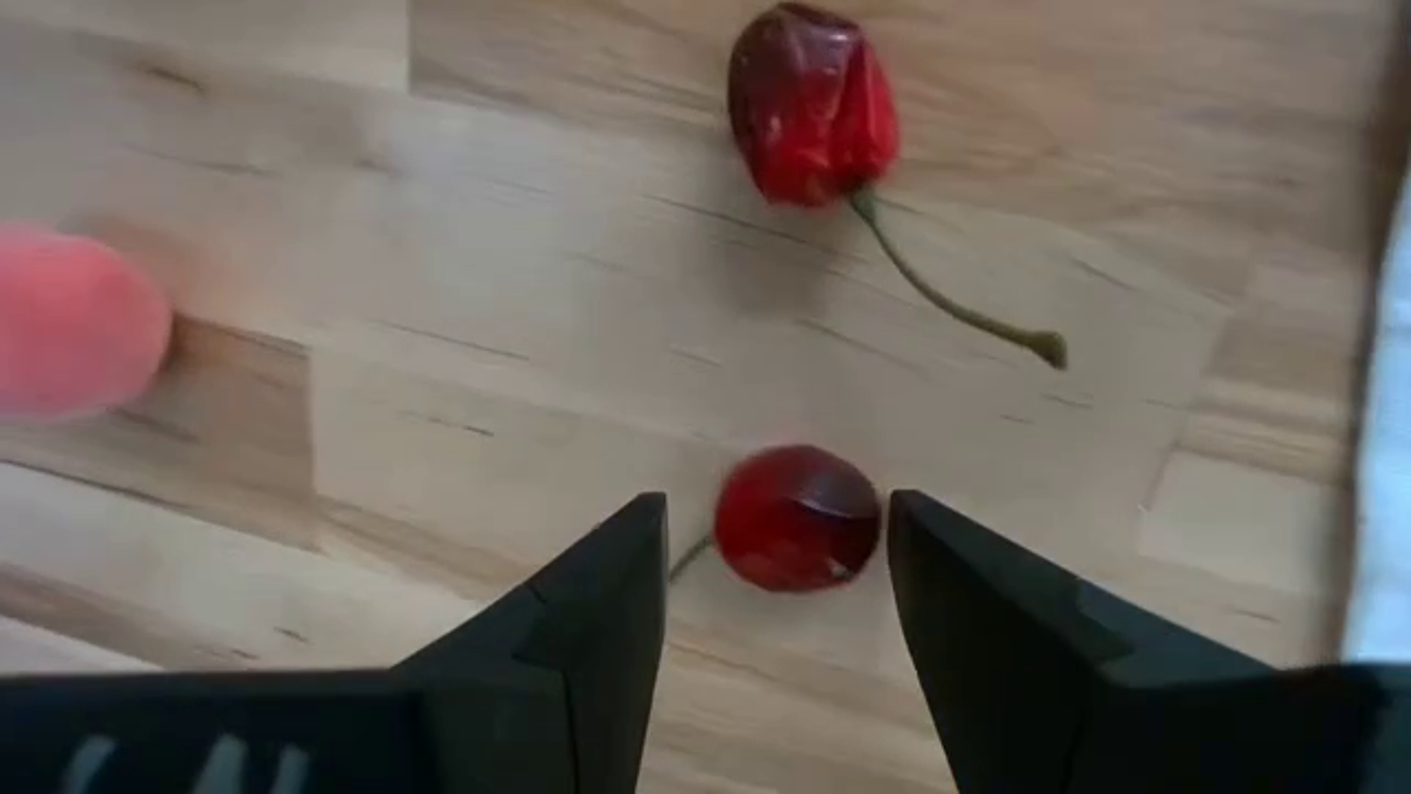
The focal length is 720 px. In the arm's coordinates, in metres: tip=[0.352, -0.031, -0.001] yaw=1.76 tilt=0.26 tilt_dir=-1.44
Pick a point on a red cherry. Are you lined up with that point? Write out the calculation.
Red cherry: at (799, 519)
Where the gripper would land: (789, 520)
Error right in the picture ≈ 0.003 m
Error up in the picture ≈ 0.005 m
Picture right, in the arm's axes = (cos(yaw), sin(yaw)) = (cos(1.76), sin(1.76)) = (-0.188, 0.982)
Picture up, in the arm's axes = (-sin(yaw), cos(yaw)) = (-0.982, -0.188)
Move = error right × picture right + error up × picture up = 0.003 × (-0.188, 0.982) + 0.005 × (-0.982, -0.188) = (-0.005, 0.002) m
New position = tip + move = (0.352, -0.031) + (-0.005, 0.002) = (0.347, -0.029) m
Distance to move = √((-0.005)² + 0.002²) = 0.005 m
Lined up (within 0.02 m)? 0.005 < 0.02, so yes
